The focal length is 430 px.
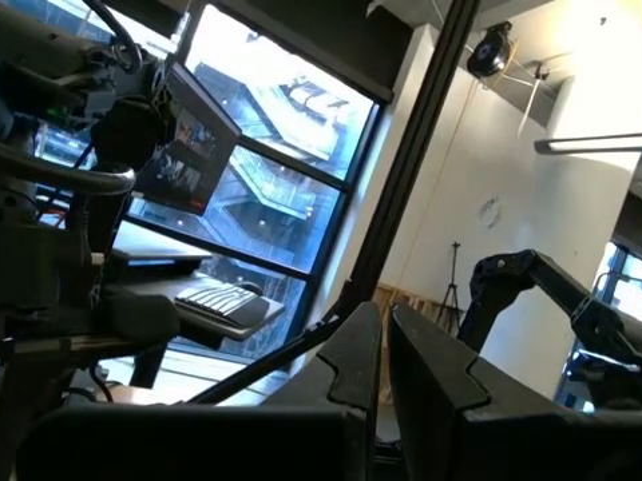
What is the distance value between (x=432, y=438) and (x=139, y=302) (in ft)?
0.732

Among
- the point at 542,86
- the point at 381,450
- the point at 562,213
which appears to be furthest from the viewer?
the point at 542,86

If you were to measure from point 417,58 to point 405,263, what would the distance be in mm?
1641

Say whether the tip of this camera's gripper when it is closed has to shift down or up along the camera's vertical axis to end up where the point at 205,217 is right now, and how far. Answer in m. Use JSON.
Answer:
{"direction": "up", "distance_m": 0.199}

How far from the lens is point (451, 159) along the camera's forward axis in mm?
3353

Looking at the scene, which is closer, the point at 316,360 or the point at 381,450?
the point at 316,360

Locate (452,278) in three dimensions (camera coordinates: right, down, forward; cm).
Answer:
(108.5, 31.3, 350.6)

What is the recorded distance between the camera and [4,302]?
202 mm

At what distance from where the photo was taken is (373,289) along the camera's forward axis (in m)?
0.675

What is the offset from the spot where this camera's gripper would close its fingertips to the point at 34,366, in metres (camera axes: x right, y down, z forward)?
(-0.161, 0.044, 0.116)

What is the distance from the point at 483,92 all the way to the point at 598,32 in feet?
2.750

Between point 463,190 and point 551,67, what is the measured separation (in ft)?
3.814

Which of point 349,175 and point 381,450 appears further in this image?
point 349,175

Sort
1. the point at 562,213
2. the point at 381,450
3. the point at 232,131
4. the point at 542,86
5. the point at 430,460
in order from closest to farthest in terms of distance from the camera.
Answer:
the point at 430,460
the point at 381,450
the point at 232,131
the point at 562,213
the point at 542,86

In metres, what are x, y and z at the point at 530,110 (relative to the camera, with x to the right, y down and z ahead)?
(1.724, -1.073, 3.478)

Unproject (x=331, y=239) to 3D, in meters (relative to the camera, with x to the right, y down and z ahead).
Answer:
(0.089, -0.005, 3.618)

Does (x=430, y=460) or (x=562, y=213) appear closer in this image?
(x=430, y=460)

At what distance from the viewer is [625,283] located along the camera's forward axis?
4.832m

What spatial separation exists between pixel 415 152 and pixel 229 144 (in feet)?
3.447

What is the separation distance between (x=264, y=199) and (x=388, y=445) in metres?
2.828

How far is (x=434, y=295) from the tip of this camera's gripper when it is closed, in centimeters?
354.3

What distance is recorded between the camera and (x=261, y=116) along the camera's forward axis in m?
3.354

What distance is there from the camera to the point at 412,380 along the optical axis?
0.078 m

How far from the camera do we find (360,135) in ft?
11.782

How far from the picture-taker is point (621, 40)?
2.740m

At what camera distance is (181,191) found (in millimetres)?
1439

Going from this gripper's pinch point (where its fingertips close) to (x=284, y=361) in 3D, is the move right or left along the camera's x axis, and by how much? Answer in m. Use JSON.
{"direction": "left", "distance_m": 0.068}
